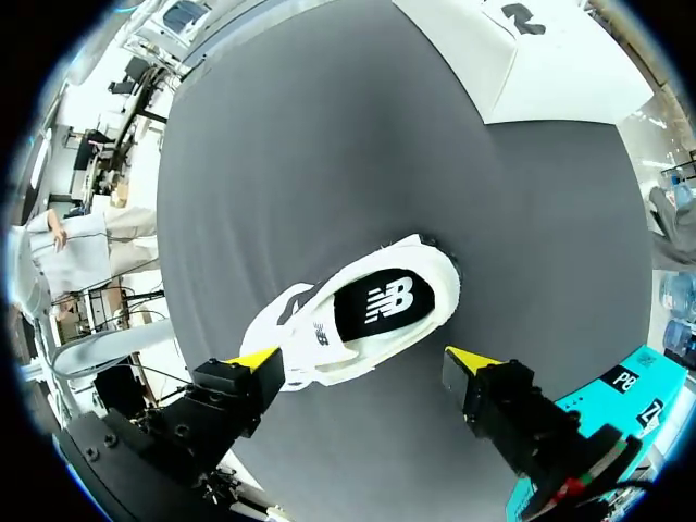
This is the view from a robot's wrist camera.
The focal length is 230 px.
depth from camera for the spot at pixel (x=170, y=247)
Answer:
Around 0.357 metres.
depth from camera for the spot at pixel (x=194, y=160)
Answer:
Around 0.329 metres.
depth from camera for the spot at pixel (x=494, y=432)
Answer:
Around 0.052 metres.
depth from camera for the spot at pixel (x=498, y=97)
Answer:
Around 0.150 metres.
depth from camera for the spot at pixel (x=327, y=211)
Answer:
Around 0.266 metres.
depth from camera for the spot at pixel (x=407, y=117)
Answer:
Around 0.235 metres.
